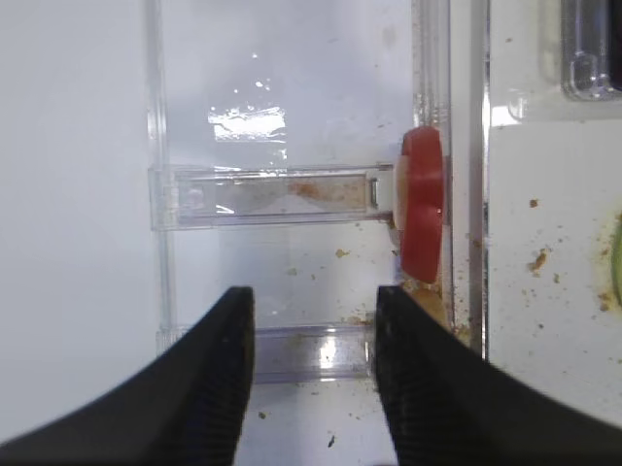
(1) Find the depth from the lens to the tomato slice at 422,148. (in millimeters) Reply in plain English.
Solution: The distance from the camera to the tomato slice at 422,148 is 233 millimeters.
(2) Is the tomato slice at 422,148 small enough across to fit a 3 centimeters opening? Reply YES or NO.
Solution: YES.
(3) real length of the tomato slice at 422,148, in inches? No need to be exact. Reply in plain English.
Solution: The span of the tomato slice at 422,148 along its longest direction is 3 inches.
